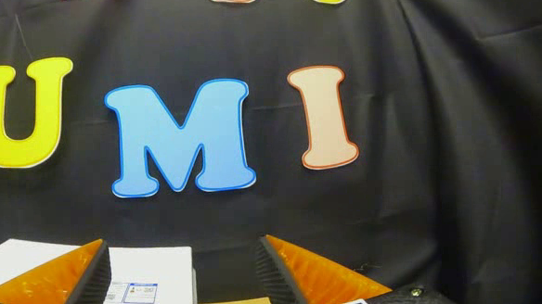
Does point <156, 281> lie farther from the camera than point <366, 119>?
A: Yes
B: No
B
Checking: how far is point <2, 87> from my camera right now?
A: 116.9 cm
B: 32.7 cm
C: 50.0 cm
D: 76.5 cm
C
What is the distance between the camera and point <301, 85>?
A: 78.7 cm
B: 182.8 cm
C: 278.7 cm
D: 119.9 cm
A
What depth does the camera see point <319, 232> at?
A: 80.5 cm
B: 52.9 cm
A
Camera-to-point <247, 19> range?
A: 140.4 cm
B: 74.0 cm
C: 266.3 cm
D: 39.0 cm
B
